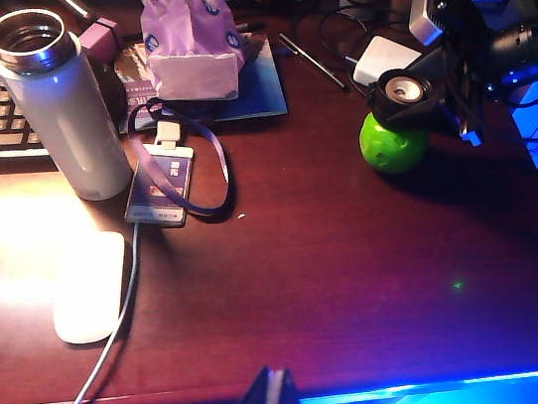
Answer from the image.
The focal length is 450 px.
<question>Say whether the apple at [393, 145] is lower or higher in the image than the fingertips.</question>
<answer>higher</answer>
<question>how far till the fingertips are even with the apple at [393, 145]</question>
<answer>about 40.3 cm</answer>
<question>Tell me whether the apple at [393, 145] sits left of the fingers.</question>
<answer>nope</answer>
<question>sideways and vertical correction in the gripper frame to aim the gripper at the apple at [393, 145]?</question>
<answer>right 9.0 cm, then down 11.5 cm</answer>
